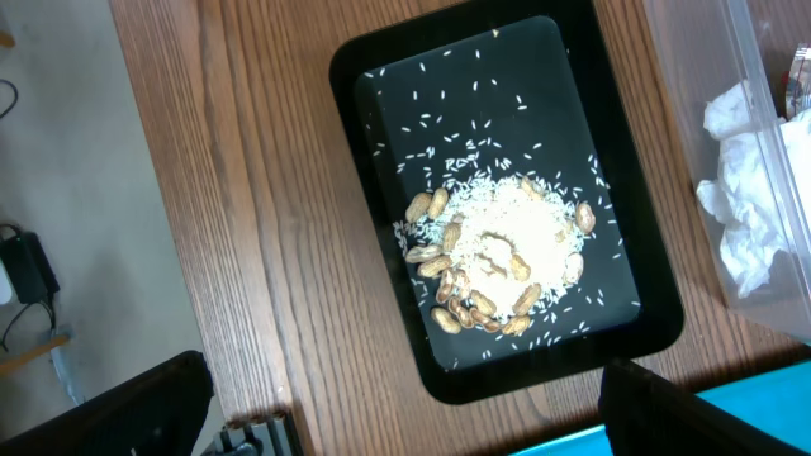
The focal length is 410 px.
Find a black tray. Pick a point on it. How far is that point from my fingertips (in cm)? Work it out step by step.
Where the fingertips would meet: pixel (402, 375), depth ≈ 9.5 cm
Black tray: pixel (548, 29), depth ≈ 31.6 cm
Forward = object depth - fingertip depth = 31.6 - 9.5 = 22.1 cm
Right of the fingertips ≈ 11.0 cm
Down from the fingertips ≈ -18.8 cm
Distance = √(forward² + right² + down²) = √(22.1² + 11.0² + (-18.8)²) = 31.0 cm
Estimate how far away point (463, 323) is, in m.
0.32
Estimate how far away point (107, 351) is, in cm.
118.1
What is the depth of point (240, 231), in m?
0.34
